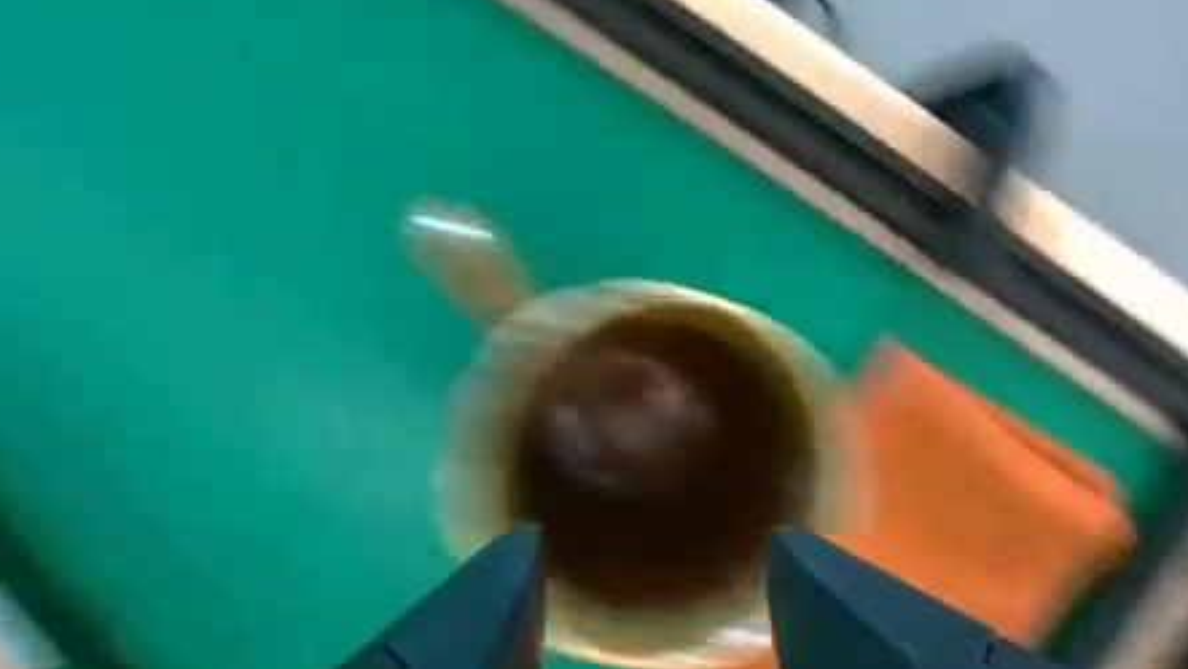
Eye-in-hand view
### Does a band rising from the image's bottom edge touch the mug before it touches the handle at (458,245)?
Yes

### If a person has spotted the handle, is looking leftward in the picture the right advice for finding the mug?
No

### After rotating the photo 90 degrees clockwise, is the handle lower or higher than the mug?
Higher

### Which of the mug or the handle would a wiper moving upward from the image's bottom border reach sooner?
The mug

